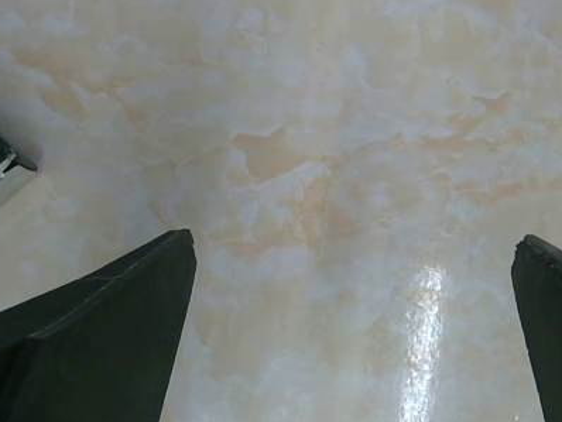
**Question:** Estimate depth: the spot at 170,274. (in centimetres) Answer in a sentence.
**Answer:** Seen from the camera, the spot at 170,274 lies at a depth of 13.7 cm.

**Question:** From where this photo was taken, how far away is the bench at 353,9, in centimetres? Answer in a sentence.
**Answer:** Looking through the camera, the bench at 353,9 is about 32.7 cm away.

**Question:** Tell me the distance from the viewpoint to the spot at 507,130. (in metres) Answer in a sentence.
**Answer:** The camera sees the spot at 507,130 at a depth of 0.335 m.

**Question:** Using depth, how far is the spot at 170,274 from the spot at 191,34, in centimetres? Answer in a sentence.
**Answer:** A string stretched from the spot at 170,274 to the spot at 191,34 would measure 21.3 cm.

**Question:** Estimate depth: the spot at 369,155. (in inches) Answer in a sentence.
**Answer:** In this image, the depth of the spot at 369,155 is roughly 12.7 in.

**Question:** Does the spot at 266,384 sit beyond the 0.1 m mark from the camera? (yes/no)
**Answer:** Yes.

